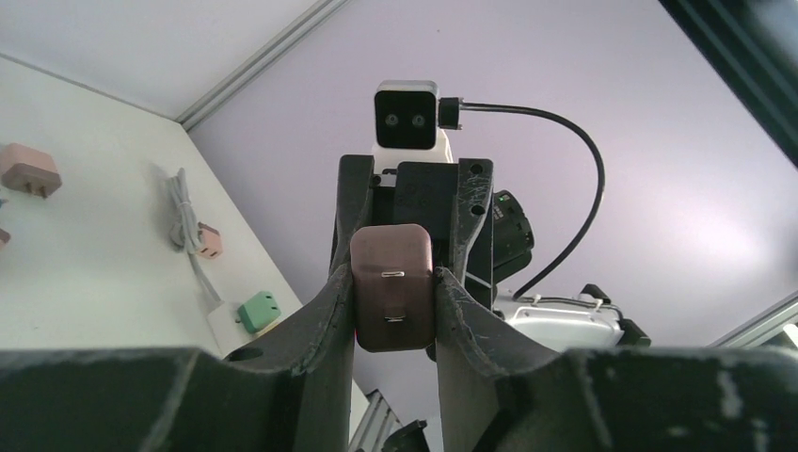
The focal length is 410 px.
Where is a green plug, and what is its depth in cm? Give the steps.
Location: (259, 311)
Opposite edges: (241, 323), (275, 300)
Apparent span = sqrt((275 - 241)^2 + (323 - 300)^2) = 41 px
Real span ≈ 5.4 cm
Distance from the camera = focal length * real span / apparent span = 410 * 5.4 / 41 = 54.0 cm
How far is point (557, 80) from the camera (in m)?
0.809
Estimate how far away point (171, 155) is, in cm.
73.2
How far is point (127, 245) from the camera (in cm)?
49.7
